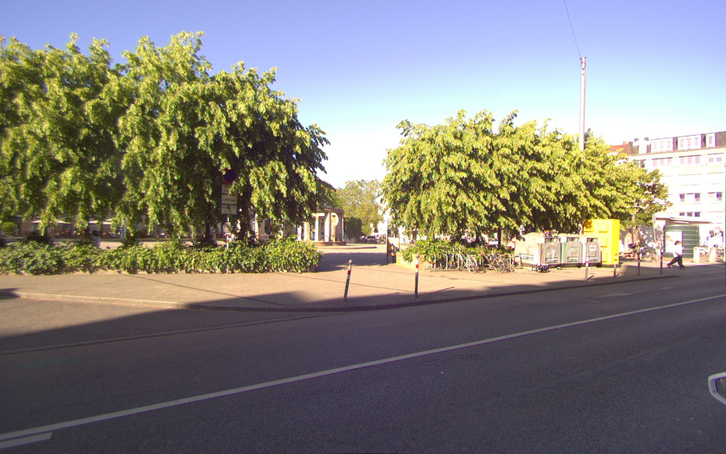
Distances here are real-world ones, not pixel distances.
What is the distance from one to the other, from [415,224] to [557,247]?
6779 mm

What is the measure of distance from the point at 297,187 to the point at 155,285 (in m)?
6.64

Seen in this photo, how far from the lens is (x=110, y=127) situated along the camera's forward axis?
1223 cm

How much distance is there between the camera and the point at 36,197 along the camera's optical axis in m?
11.8

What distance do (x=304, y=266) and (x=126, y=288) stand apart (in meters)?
6.15

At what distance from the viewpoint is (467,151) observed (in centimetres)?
1668

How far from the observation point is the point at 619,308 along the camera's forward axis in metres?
7.76

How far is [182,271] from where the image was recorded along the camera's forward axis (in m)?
12.8

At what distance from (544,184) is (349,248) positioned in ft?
46.9

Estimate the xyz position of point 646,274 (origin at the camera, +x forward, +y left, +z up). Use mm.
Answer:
(15468, -11660, -1793)

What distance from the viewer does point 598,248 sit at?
19645 millimetres

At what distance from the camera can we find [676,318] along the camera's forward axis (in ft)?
22.4

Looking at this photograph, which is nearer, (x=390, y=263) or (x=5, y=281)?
(x=5, y=281)

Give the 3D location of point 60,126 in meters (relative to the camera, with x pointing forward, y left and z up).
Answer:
(11.05, 9.07, 2.94)

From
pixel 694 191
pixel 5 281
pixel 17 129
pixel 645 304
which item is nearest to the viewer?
pixel 645 304

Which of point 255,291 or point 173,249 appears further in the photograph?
point 173,249

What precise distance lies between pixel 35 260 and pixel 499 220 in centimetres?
1738

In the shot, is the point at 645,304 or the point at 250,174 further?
the point at 250,174

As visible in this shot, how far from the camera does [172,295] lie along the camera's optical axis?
8.64 m

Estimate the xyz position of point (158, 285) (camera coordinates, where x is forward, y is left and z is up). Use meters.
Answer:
(9.95, 5.55, -1.43)

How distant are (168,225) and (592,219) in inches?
807

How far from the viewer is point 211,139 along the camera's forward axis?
42.1 feet

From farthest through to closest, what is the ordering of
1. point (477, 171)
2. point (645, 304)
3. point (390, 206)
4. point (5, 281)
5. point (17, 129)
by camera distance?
point (390, 206) > point (477, 171) > point (17, 129) > point (5, 281) > point (645, 304)
